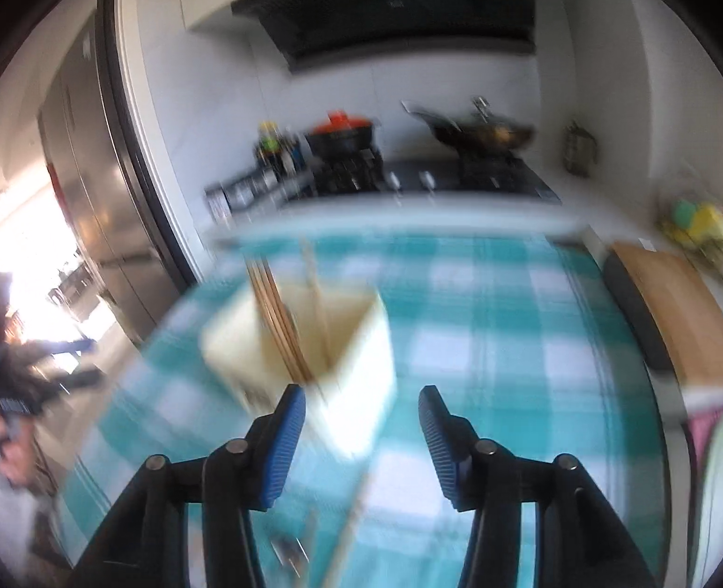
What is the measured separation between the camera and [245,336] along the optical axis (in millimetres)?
302

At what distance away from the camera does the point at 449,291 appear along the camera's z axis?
452 millimetres

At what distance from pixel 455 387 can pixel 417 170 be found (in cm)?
72.9

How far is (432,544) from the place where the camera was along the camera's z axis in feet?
0.590

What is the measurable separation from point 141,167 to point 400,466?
92.2 cm

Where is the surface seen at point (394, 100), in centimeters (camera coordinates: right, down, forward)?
(12.4, -74.5, 91.9)

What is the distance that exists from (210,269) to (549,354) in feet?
3.032

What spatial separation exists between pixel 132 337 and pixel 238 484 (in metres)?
2.309

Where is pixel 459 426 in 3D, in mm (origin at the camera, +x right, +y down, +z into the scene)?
(32, 43, 83)

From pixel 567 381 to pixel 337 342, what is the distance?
289 mm

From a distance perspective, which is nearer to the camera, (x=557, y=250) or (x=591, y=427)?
(x=591, y=427)

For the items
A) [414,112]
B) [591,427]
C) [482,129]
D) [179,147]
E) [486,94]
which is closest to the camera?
[591,427]

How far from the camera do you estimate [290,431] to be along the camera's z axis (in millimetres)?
90

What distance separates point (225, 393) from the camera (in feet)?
1.188

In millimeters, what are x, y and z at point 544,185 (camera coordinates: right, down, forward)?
(504, -311, 642)

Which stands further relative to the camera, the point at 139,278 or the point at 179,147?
the point at 139,278

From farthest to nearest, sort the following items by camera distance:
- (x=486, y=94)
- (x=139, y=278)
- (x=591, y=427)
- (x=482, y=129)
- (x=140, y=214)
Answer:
(x=139, y=278)
(x=486, y=94)
(x=140, y=214)
(x=482, y=129)
(x=591, y=427)

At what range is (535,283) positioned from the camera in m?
0.431

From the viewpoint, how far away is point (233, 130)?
87.7cm

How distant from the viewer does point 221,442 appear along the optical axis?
30.0cm

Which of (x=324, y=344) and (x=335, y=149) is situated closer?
(x=324, y=344)

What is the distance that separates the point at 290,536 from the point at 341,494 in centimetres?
7.2

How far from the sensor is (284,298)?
0.323 meters
